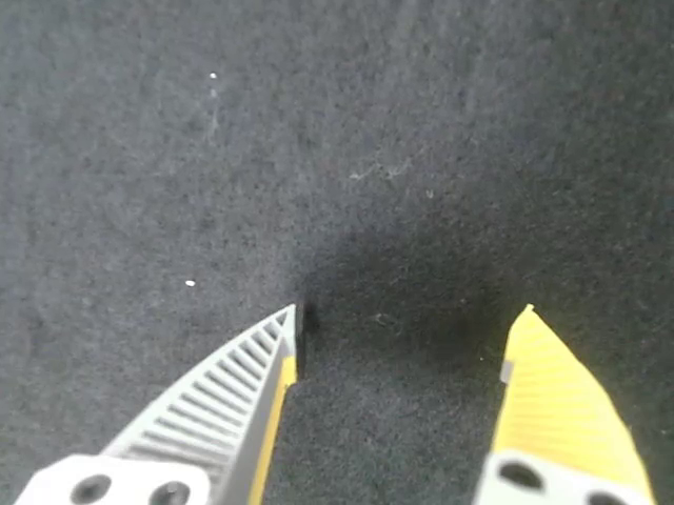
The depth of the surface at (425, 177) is 4.4 in.
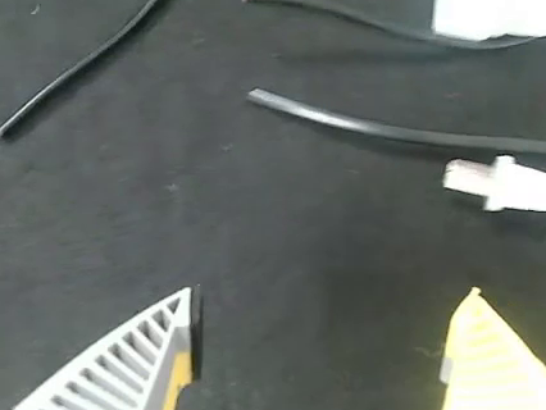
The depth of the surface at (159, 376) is 3.8 in.
